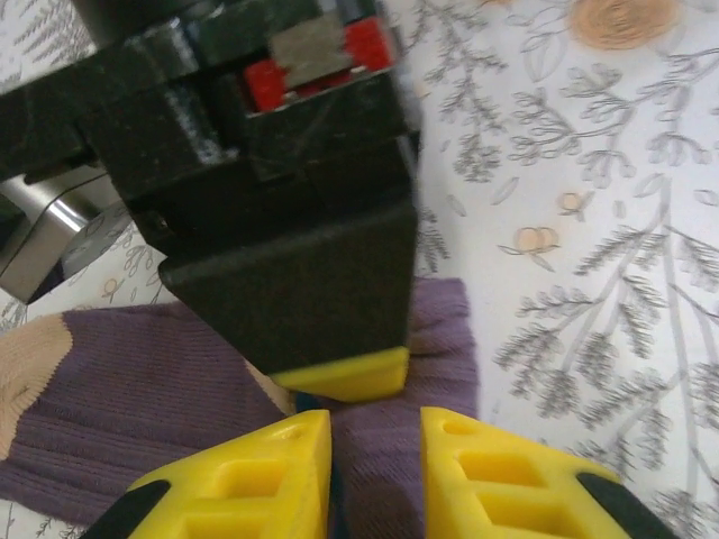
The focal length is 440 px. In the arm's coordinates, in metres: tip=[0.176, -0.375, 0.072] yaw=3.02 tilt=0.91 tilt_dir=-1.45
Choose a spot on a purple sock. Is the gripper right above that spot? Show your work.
Purple sock: pixel (382, 449)
Spot straight below the gripper: (407, 437)
Gap right in the image ≈ -0.007 m
Gap up in the image ≈ -0.003 m
Image right, in the arm's axes = (cos(yaw), sin(yaw)) = (cos(3.02), sin(3.02)) = (-0.993, 0.121)
Image up, in the arm's axes = (-sin(yaw), cos(yaw)) = (-0.121, -0.993)
Move = gap right · image right + gap up · image up = -0.007 · (-0.993, 0.121) + (-0.003) · (-0.121, -0.993) = (0.007, 0.002) m
Target = tip + move = (0.176, -0.375) + (0.007, 0.002) = (0.183, -0.373) m
Length of the move = √(0.007² + 0.002²) = 0.007 m
Lined up (within 0.02 m)? 0.007 < 0.02, so yes
